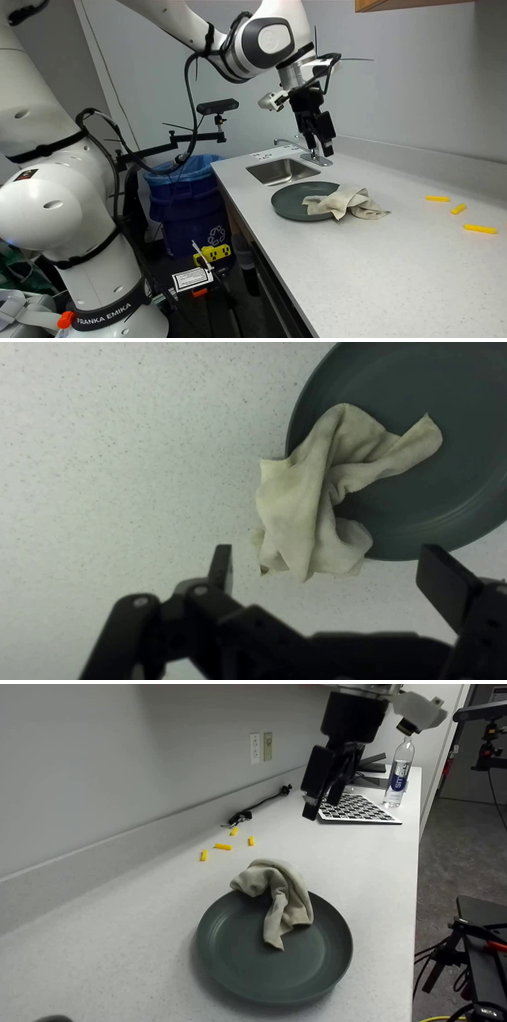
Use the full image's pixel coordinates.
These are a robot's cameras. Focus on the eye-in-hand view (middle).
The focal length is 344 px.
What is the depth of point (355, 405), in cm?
32.4
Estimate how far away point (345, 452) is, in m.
0.318
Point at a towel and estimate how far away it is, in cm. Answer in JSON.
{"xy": [300, 507], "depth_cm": 29.0}
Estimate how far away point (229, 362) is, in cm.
30.9
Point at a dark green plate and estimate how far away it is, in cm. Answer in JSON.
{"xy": [480, 426], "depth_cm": 32.9}
